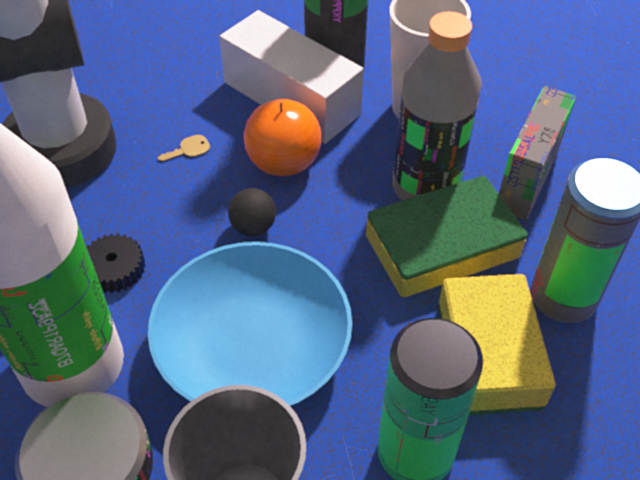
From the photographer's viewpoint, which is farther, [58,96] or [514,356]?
[58,96]

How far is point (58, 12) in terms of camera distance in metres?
0.611

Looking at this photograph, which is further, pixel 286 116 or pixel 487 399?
pixel 286 116

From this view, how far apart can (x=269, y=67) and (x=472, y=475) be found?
394mm

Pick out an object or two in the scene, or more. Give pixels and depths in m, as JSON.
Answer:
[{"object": "key", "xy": [189, 148], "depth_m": 0.748}, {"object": "can", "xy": [586, 239], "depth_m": 0.554}]

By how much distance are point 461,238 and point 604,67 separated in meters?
0.301

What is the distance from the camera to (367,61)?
82.9cm

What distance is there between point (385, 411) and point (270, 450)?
0.280 feet

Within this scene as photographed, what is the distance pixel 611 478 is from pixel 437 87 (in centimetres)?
30.1

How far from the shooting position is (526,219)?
27.42 inches

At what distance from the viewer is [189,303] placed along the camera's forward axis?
2.067ft

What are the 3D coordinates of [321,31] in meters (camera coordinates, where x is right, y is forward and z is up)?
(0.001, 0.760, 0.193)

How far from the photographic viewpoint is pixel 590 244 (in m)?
0.556

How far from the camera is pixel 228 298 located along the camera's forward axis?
25.29 inches

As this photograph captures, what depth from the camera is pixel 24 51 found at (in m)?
0.615

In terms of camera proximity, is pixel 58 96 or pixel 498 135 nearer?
pixel 58 96

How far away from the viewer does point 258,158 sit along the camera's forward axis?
698mm

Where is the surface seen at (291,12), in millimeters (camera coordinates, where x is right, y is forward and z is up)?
(-31, 879, 244)
